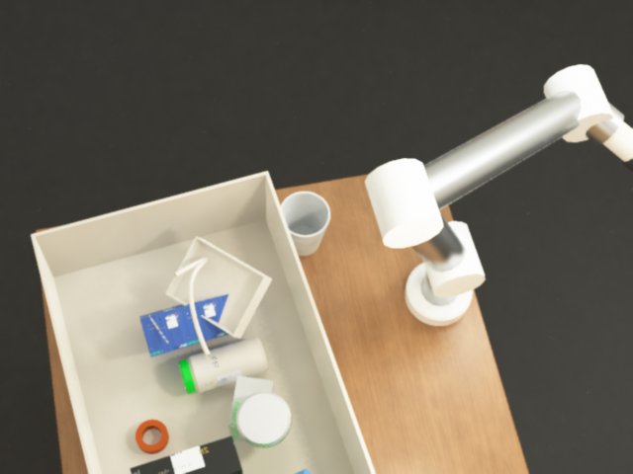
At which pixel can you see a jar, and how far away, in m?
(224,365), 1.747 m

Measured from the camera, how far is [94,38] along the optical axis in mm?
2980

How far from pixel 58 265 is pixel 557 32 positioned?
5.856 feet

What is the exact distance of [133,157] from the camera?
281.9 centimetres

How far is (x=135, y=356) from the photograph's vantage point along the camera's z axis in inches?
71.31

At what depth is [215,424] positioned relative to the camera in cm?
176.6

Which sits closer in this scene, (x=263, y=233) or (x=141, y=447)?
(x=141, y=447)

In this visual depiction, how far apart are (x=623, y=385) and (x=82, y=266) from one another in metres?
1.407

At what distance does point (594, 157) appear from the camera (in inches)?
113.30

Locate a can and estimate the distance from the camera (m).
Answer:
[263, 419], 1.647 m

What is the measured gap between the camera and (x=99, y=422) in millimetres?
1760

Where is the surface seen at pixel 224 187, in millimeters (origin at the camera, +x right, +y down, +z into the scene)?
(-154, -83, 1777)

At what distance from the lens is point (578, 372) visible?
2608 mm

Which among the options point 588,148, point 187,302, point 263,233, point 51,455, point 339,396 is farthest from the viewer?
point 588,148

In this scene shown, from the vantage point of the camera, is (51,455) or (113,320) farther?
(51,455)

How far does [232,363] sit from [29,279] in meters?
1.079

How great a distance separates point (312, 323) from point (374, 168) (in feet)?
3.787

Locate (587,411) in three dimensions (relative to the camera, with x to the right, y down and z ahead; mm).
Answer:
(652, 421, 2567)

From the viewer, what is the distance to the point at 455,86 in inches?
116.51
